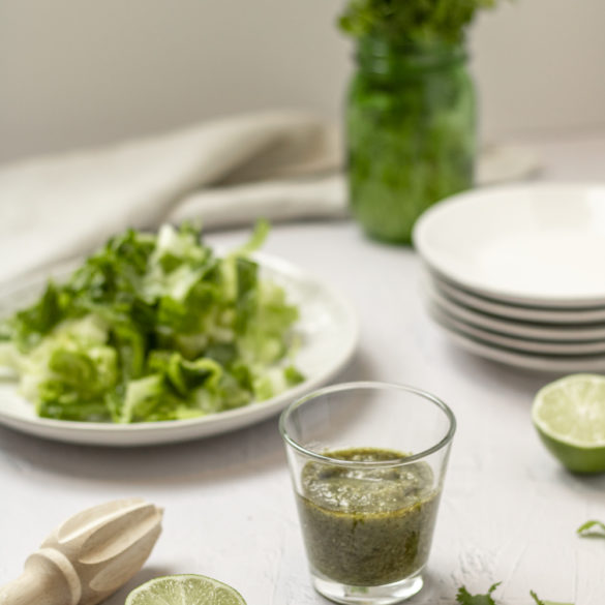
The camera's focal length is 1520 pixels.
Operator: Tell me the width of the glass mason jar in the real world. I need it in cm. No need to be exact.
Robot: 9
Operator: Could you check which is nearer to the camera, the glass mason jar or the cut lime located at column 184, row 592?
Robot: cut lime
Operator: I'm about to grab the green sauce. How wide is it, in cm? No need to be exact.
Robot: 6
